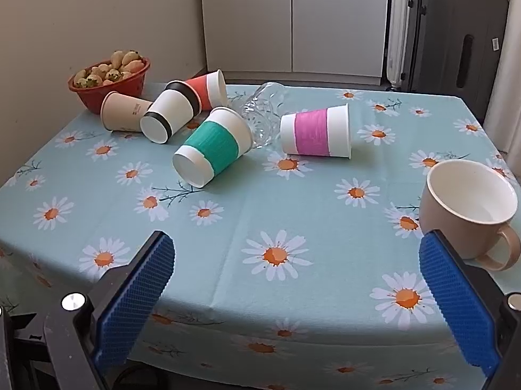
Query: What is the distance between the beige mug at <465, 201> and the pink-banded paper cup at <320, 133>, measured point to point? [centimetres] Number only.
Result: 19.7
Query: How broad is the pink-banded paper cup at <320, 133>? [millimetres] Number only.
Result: 59
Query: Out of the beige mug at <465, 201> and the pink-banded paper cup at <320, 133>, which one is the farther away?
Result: pink-banded paper cup
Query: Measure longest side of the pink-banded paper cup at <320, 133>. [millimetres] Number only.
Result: 90
